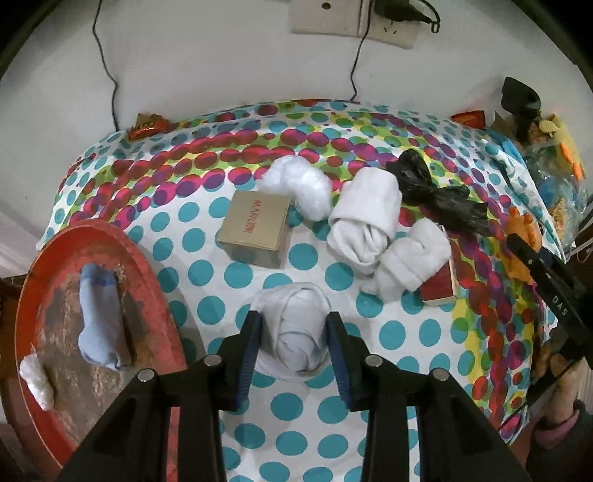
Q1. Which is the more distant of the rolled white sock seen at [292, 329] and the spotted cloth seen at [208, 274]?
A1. The spotted cloth, by depth.

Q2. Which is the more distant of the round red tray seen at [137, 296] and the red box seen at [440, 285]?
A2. The round red tray, by depth.

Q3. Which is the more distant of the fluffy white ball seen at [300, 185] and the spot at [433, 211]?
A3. The spot at [433, 211], by depth.

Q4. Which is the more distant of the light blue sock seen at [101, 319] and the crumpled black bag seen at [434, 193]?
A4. The crumpled black bag, by depth.

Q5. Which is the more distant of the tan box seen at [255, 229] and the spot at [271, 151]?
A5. The spot at [271, 151], by depth.

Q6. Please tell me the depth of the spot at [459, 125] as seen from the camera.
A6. Depth: 28.3 centimetres.

